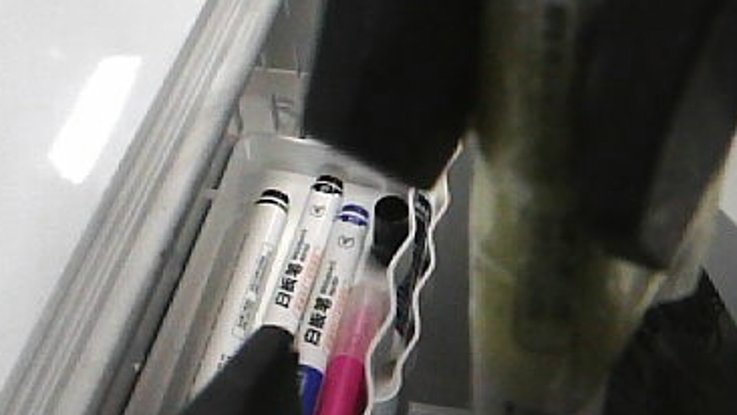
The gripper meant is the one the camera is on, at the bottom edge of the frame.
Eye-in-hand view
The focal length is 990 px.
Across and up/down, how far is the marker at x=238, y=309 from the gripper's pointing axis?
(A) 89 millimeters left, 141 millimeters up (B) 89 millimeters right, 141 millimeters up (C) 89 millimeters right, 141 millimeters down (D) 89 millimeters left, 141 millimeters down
D

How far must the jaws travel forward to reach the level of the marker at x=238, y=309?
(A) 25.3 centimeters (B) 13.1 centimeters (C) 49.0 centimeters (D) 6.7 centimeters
A

